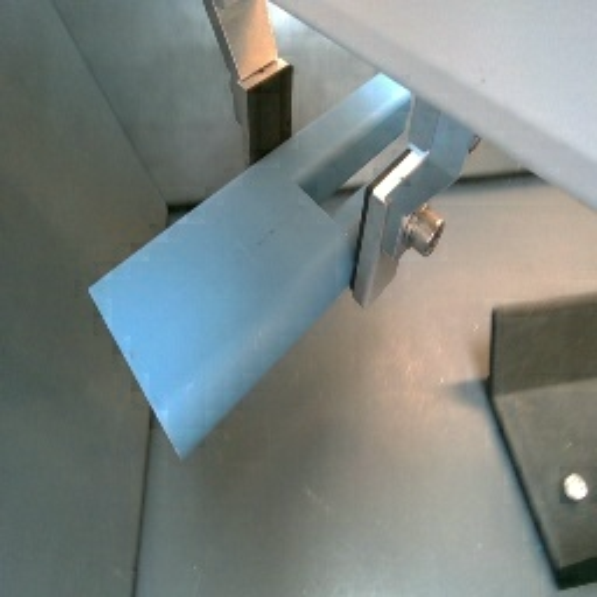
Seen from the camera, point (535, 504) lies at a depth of 7.6 inches.
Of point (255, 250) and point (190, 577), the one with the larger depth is point (190, 577).
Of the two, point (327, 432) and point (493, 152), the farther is point (493, 152).
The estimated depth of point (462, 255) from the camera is 11.1 inches.
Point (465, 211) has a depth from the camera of 12.0 inches.
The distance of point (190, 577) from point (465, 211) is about 11.1 inches.
